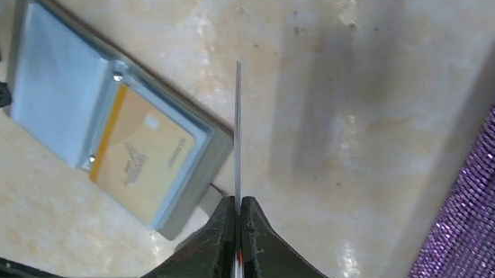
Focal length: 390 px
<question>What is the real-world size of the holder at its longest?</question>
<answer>157mm</answer>
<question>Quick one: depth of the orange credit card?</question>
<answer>236mm</answer>
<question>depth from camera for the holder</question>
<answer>239mm</answer>
